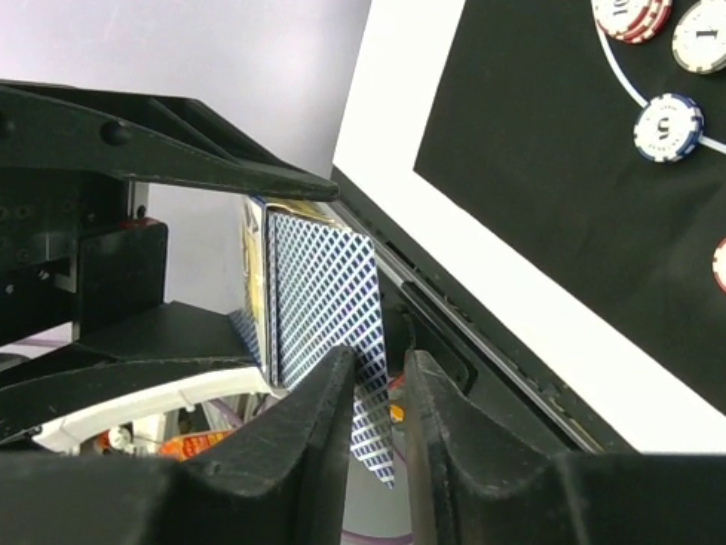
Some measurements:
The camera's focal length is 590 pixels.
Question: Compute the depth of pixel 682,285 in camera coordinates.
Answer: approximately 34.1 cm

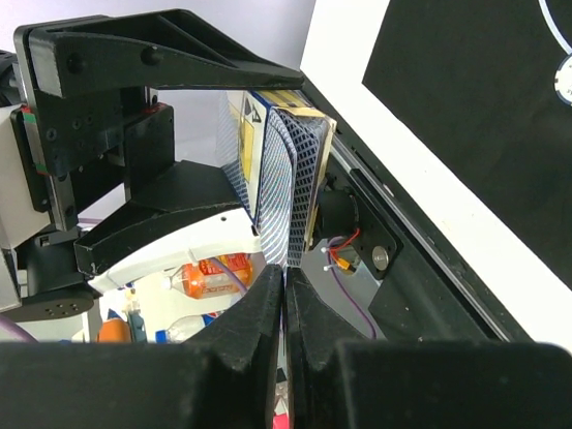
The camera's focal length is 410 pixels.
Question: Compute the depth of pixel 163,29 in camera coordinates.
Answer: approximately 20.7 cm

